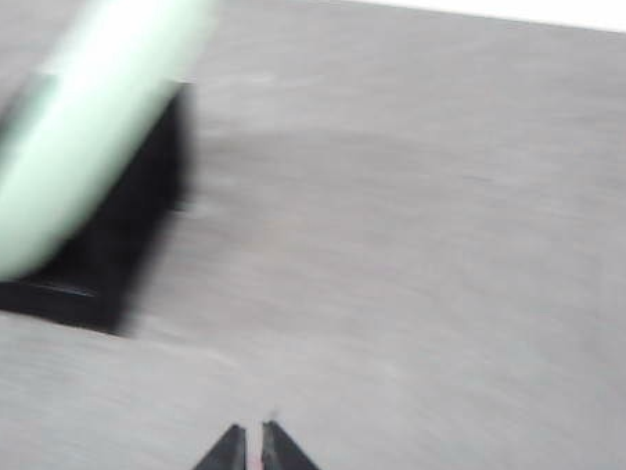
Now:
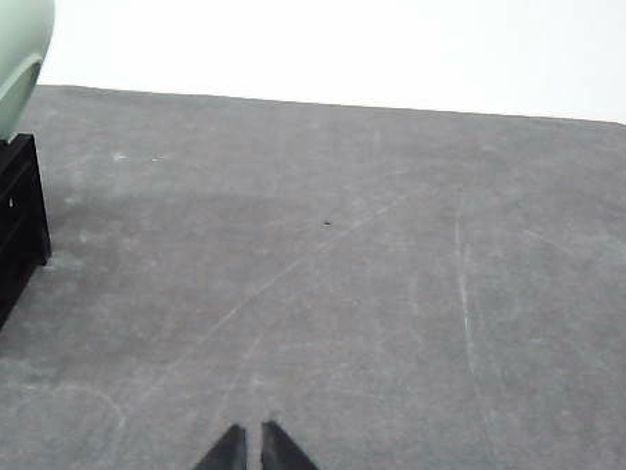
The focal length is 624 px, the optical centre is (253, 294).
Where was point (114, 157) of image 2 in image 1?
[259, 79]
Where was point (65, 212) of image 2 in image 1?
[210, 149]
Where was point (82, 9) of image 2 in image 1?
out of view
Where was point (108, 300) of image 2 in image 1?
[242, 257]
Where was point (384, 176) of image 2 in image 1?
[551, 120]
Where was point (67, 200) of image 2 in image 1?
[211, 133]
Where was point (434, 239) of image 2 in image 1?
[599, 209]
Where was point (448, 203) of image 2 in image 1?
[622, 161]
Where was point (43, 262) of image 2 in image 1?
[186, 209]
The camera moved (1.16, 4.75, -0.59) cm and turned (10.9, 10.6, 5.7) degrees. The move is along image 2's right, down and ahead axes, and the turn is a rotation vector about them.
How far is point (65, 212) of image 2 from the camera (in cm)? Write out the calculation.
In image 1: (210, 149)
Lens distortion: small
With the camera's turn undone = (210, 149) rotated by (-10.9, -10.6, -5.7) degrees = (85, 279)
Parallax in y = 279 - 212 = 67 px
Pixels from centre = 279 - 294 = -15 px
Depth = (focal length * move down - pixels from centre * move ahead) / parallax = (624 * 4.75 - (-15) * (-0.59)) / 67 = (2964 - 8.85) / 67 = 2955.15 / 67 = 44.1 cm
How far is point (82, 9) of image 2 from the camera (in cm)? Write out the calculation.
In image 1: out of view, so can't triangulate
Depth by eye: about 64.3 cm
